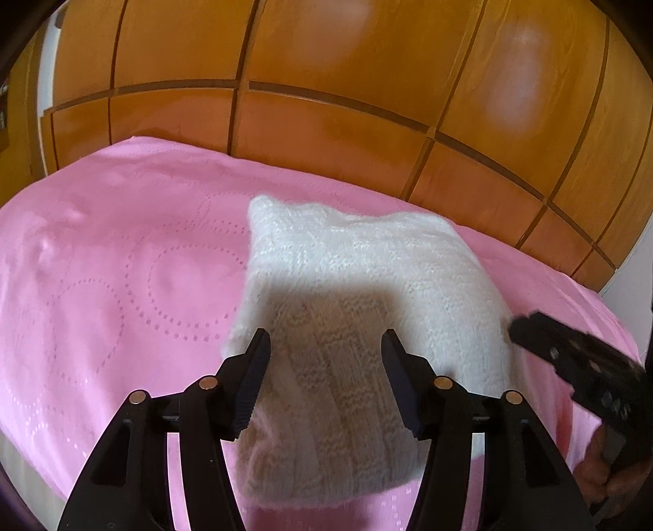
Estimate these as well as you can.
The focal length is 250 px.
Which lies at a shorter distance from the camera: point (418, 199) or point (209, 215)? Point (209, 215)
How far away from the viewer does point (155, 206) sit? 10.8 inches
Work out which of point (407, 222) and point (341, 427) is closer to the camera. Point (341, 427)
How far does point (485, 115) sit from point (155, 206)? 24.1 inches
